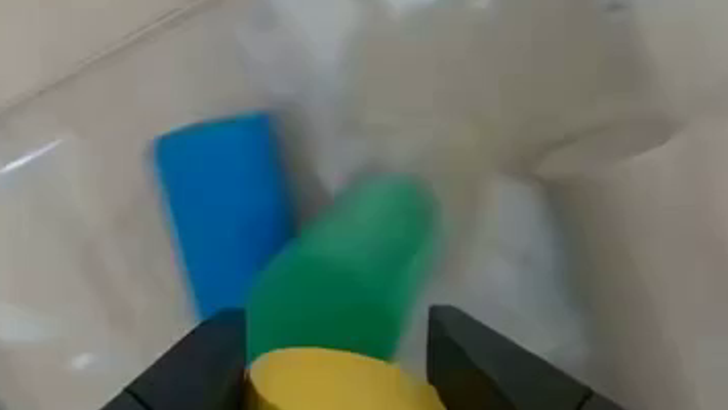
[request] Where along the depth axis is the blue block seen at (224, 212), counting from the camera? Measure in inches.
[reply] It's roughly 6.4 in from the lens.
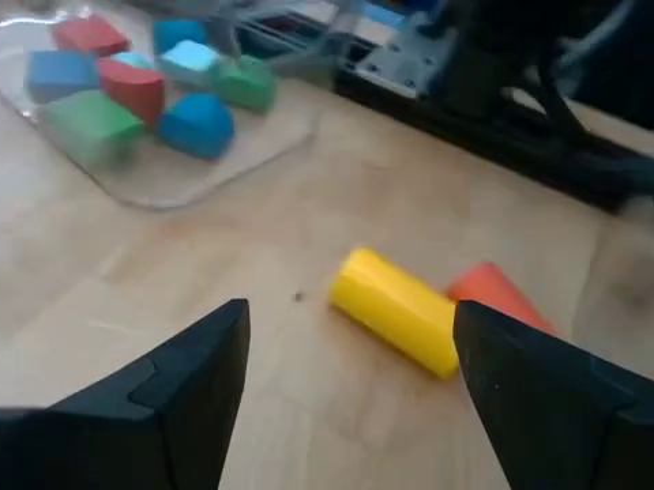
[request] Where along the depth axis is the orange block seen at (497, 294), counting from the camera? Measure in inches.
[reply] It's roughly 7.7 in from the lens.
